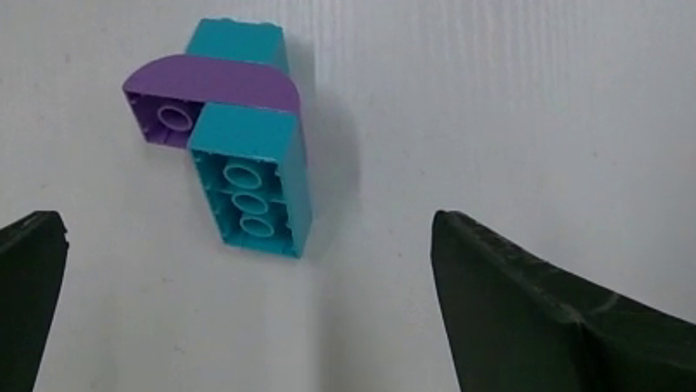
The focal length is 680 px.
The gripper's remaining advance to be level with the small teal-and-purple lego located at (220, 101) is 7 cm.
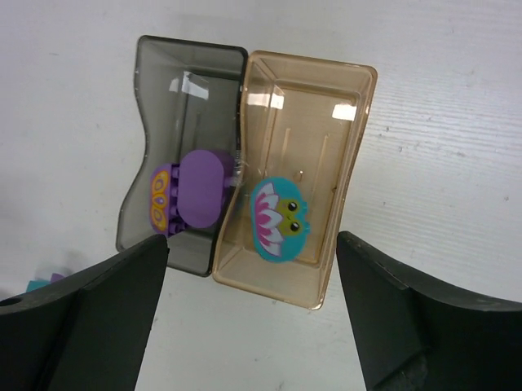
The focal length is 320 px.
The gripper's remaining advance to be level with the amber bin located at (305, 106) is 14 cm.
